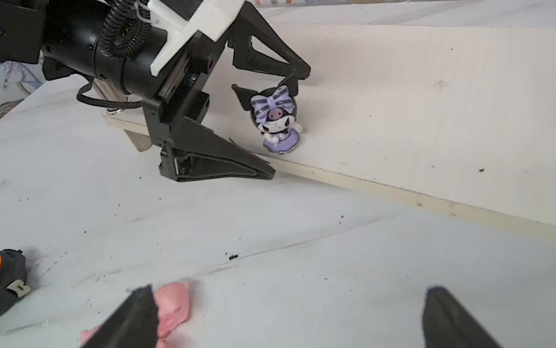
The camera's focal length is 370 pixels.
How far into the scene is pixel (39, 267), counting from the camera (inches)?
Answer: Pixel (39, 267) sits about 16.5 in away.
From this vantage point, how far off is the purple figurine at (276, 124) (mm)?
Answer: 294 mm or so.
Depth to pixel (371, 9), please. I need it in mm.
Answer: 544 mm, roughly.
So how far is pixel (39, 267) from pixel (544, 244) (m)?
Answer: 0.464 m
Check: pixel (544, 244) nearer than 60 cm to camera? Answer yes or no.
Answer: yes
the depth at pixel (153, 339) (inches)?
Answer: Estimated at 4.1 in.
